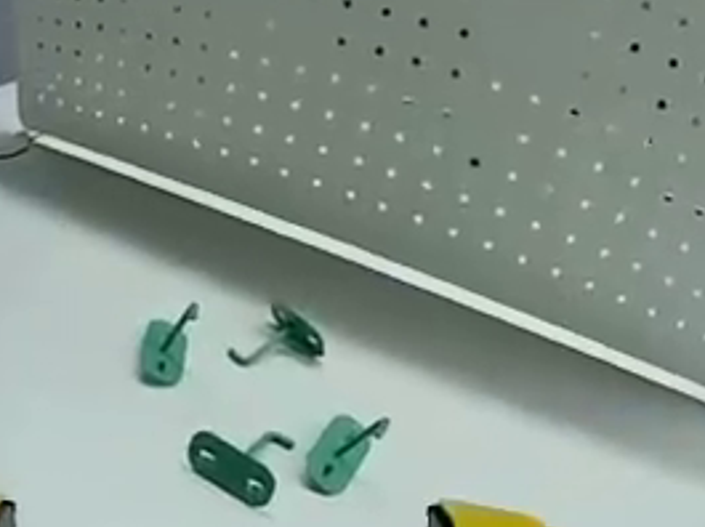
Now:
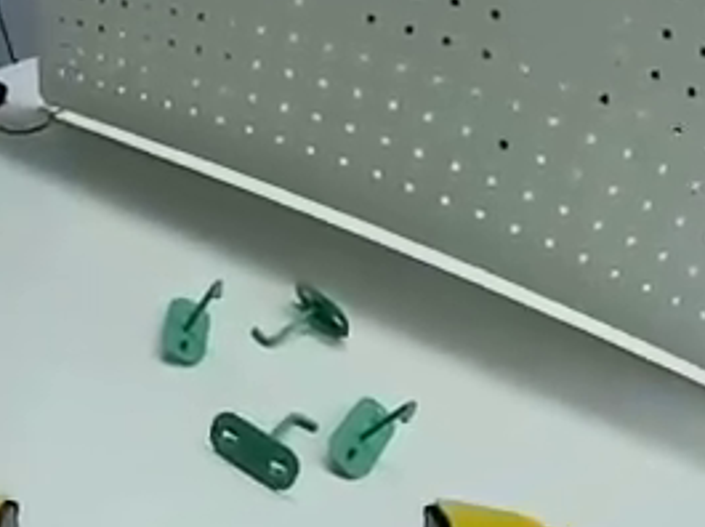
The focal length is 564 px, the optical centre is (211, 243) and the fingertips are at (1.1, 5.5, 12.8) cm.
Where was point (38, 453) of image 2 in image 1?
[20, 472]
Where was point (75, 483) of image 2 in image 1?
[59, 503]
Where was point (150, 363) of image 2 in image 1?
[127, 384]
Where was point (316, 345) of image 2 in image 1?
[291, 364]
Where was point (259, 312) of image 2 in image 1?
[235, 333]
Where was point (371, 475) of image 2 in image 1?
[347, 490]
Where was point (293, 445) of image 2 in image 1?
[270, 463]
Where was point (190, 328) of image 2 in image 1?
[167, 349]
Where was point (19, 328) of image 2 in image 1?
[0, 351]
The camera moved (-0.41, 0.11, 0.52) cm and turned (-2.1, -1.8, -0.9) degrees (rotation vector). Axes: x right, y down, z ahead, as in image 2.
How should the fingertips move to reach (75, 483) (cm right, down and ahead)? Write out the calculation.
In image 1: (59, 503)
Lens distortion: too large to triangulate
Estimated depth ≈ 22.4 cm
Right of the camera ≈ -5.9 cm
Down from the camera ≈ 10.4 cm
From the fingertips = (right, down, depth) - fingertips = (-5.9, 10.4, 22.4) - (1.1, 5.5, 12.8) = (-7.0, 4.9, 9.6) cm
Between the fingers? no
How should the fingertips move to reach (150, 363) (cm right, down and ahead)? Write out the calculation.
In image 1: (127, 384)
Lens distortion: small
Corrected for the turn = (127, 384) rotated by (2.1, 1.8, 0.9) degrees = (144, 361)
Parallax in x = 144 - 150 = -6 px, too small to triangulate
Estimated depth ≈ 28.7 cm
Right of the camera = (x - centre x) × depth / focal length = (150 - 211) × 28.7 / 564 = -3.1 cm
Down from the camera = (y - centre y) × depth / focal length = (363 - 243) × 28.7 / 564 = 6.1 cm
From the fingertips = (right, down, depth) - fingertips = (-3.1, 6.1, 28.7) - (1.1, 5.5, 12.8) = (-4.2, 0.6, 15.9) cm
Between the fingers? no
